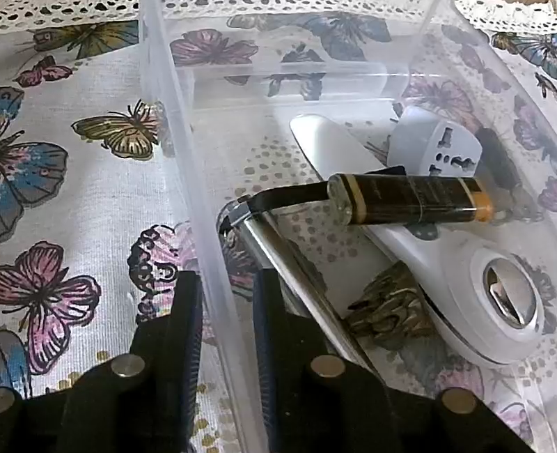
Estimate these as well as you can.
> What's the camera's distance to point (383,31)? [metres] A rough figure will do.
roughly 0.21 m
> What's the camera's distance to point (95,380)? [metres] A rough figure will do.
roughly 0.07 m
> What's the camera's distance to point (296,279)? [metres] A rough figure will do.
roughly 0.16 m
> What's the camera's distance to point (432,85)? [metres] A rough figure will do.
roughly 0.23 m
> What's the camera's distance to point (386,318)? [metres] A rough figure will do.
roughly 0.16 m
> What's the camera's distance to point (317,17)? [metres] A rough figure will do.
roughly 0.19 m
